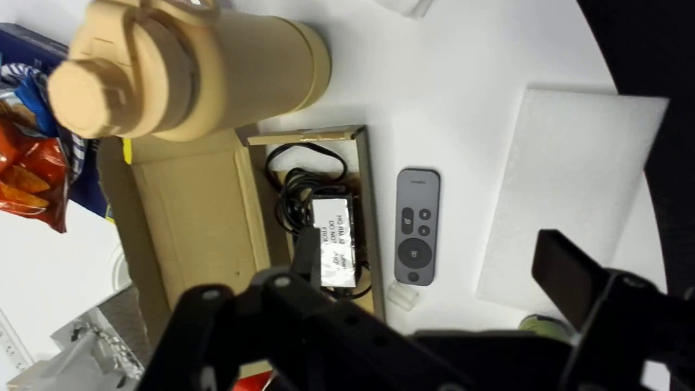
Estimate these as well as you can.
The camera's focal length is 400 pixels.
Please work out how wide the grey remote at (418, 181) is. (in centimeters) Reply in plain English. -> Around 4.4 cm across.
What would a ruler say the grey remote at (418, 181) is, lengthwise? (in centimeters) Reply in plain English. -> 13.6 cm or so.
What is the distance between the camera and the grey remote at (418, 181)? (in centimeters) Reply in plain English. -> Estimated at 42.7 cm.
